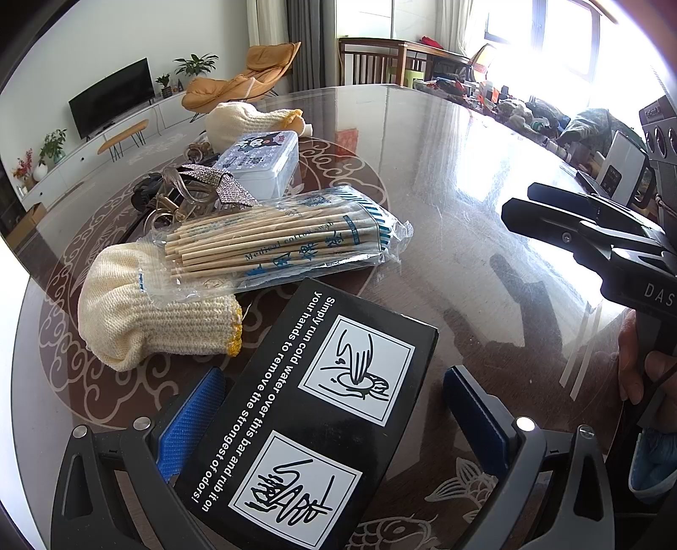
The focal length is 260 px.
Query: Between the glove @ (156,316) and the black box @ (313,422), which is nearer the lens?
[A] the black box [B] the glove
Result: A
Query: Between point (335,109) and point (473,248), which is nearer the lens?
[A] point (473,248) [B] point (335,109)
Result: A
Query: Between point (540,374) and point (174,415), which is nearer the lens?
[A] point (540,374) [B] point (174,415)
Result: B
